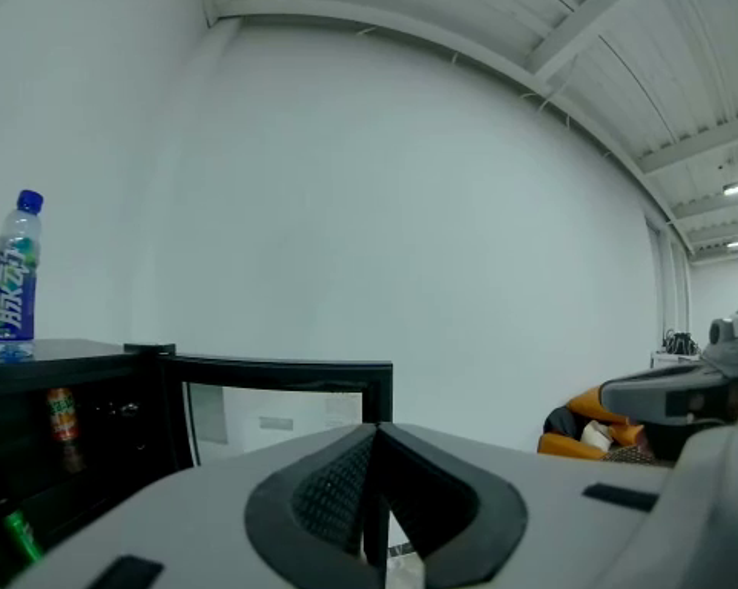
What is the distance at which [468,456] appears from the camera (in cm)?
6.5

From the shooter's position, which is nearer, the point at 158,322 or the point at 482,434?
the point at 158,322

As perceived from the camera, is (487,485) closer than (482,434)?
Yes

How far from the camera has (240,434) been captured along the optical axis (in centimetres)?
31.4

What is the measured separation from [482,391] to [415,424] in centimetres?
31.3

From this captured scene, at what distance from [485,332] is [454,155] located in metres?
0.790

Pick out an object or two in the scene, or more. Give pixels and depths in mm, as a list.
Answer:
- door (283, 388): 308 mm

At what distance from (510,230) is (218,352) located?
1.263m

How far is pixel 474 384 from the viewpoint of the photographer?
2.742ft

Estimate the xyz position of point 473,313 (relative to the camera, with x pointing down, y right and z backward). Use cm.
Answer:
(7.4, 41.2, -86.2)

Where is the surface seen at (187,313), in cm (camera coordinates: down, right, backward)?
(5.7, -59.4, -64.7)

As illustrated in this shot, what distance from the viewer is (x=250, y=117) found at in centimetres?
74.8

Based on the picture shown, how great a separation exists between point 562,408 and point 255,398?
1.388 meters

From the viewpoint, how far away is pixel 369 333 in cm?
77.1

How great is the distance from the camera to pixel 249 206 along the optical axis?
0.724 meters

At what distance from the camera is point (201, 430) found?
309 millimetres

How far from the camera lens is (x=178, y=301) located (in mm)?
641

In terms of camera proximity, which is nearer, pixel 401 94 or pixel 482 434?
pixel 482 434
